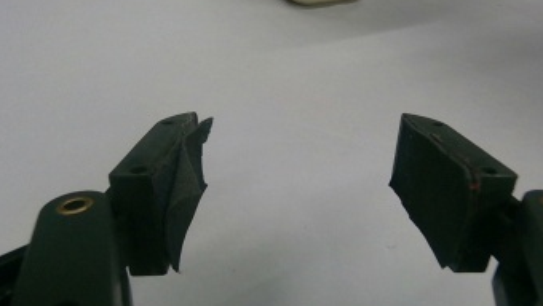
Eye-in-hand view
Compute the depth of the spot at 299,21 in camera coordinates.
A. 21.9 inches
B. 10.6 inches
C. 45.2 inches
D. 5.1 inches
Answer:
B. 10.6 inches
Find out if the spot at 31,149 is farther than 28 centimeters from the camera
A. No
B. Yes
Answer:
A. No
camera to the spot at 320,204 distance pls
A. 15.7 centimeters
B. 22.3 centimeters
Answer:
A. 15.7 centimeters
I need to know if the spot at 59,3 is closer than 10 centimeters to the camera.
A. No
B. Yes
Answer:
A. No
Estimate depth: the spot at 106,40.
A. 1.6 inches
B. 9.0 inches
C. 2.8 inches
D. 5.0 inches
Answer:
B. 9.0 inches
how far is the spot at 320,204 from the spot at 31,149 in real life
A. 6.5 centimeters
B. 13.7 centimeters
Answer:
B. 13.7 centimeters
